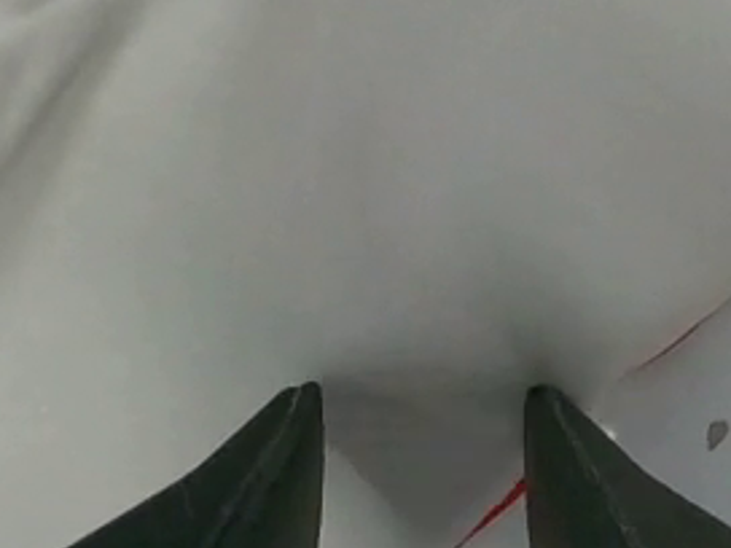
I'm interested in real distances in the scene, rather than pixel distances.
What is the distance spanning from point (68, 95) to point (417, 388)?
6.7cm

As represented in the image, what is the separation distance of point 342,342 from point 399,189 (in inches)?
1.02

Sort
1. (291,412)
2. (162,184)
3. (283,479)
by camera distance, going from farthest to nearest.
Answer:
1. (162,184)
2. (291,412)
3. (283,479)

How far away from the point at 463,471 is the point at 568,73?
6.4 centimetres

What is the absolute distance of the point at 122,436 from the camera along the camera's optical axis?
0.566 feet

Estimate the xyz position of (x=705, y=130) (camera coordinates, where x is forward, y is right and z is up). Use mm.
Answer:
(142, 47, 20)

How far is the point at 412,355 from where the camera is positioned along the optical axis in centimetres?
16.0

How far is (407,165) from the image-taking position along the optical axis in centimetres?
15.0

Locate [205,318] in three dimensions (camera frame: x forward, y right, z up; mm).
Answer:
(163, -24, -7)

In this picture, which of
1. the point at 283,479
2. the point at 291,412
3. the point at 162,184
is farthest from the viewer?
the point at 162,184

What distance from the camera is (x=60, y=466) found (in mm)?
176

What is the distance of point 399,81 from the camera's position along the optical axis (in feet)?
0.48

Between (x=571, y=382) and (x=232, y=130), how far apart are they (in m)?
0.06

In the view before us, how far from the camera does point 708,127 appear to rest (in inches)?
5.60

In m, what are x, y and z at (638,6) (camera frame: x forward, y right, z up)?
(0.138, 0.036, 0.035)

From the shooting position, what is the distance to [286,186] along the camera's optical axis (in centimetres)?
15.4

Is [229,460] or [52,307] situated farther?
[52,307]

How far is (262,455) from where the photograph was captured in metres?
0.12

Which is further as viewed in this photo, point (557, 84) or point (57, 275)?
point (57, 275)

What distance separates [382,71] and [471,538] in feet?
0.25

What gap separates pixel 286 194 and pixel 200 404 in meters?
0.04

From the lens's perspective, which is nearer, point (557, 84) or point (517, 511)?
point (557, 84)

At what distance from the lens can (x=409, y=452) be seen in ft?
0.55
